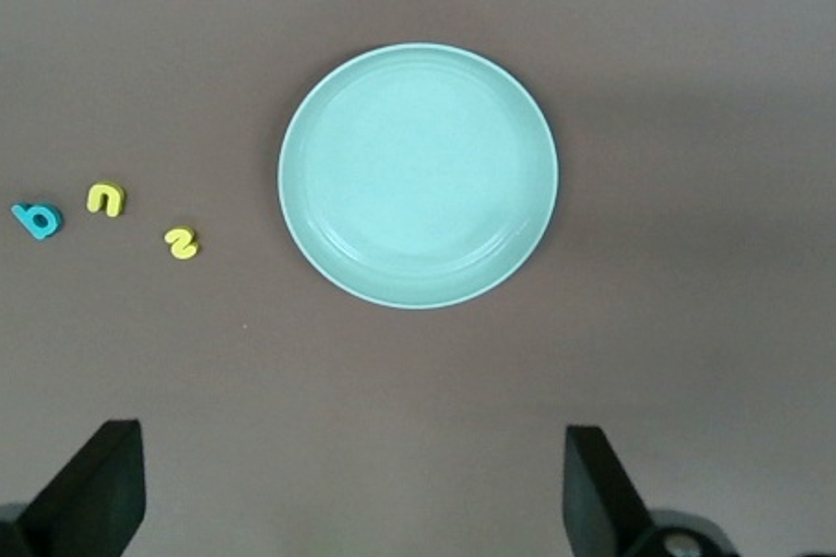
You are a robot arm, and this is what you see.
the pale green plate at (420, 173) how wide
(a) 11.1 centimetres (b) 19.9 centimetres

b

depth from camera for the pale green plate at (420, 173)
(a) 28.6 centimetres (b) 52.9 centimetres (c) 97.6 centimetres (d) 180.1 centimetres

b

